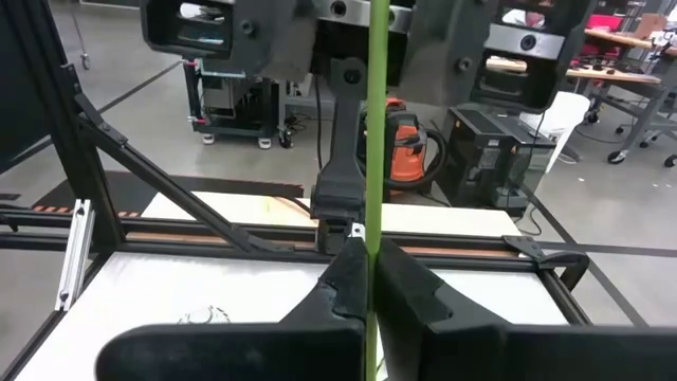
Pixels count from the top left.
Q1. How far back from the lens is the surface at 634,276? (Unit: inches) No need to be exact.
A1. I'd estimate 74 in.

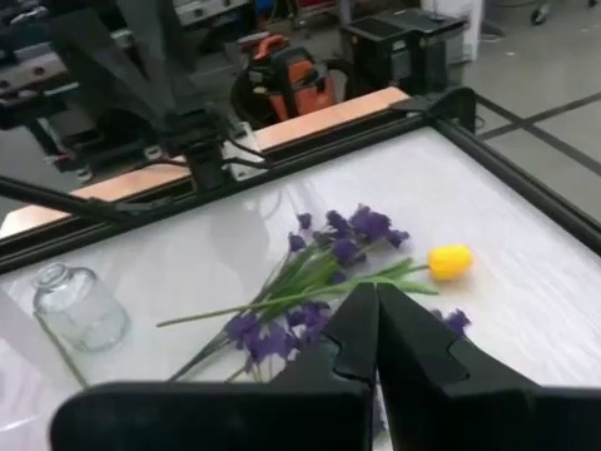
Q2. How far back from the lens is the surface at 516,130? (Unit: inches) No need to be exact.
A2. I'd estimate 81 in.

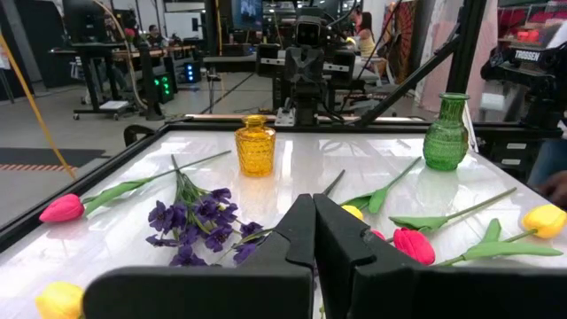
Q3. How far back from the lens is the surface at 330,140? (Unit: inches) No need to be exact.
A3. I'd estimate 27 in.

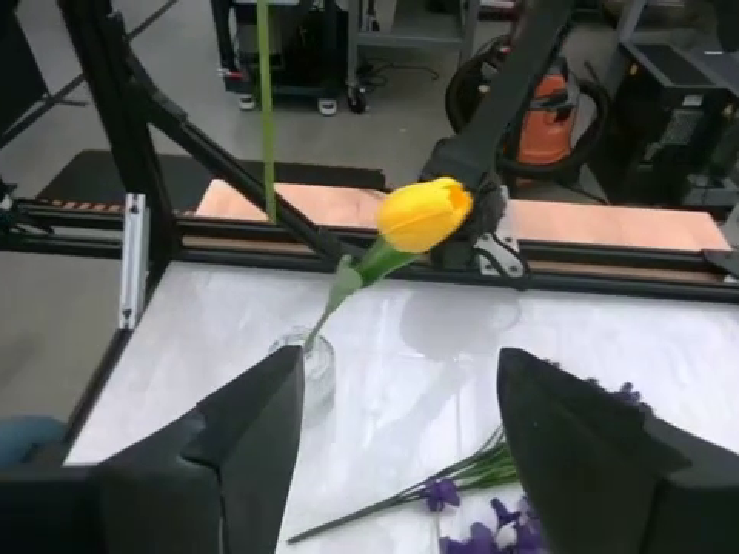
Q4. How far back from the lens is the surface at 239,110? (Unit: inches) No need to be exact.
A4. I'd estimate 104 in.

